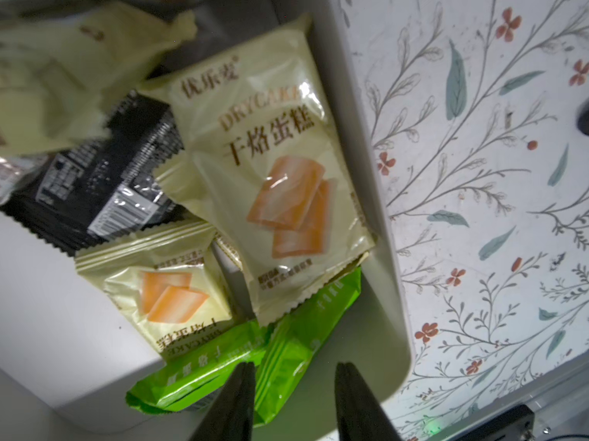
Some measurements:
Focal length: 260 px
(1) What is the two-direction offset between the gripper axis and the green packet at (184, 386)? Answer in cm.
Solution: Left: 5.5 centimetres, down: 3.1 centimetres.
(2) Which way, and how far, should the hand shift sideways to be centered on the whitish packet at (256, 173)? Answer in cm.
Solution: Left: 1.4 centimetres.
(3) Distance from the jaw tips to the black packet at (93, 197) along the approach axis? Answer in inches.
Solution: Approx. 1.1 inches.
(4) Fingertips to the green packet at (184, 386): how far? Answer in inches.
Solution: Approx. 2.6 inches.
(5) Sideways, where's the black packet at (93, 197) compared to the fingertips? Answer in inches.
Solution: Left: 3.0 inches.
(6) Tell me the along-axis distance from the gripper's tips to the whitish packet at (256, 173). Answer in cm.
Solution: Approx. 1.6 centimetres.
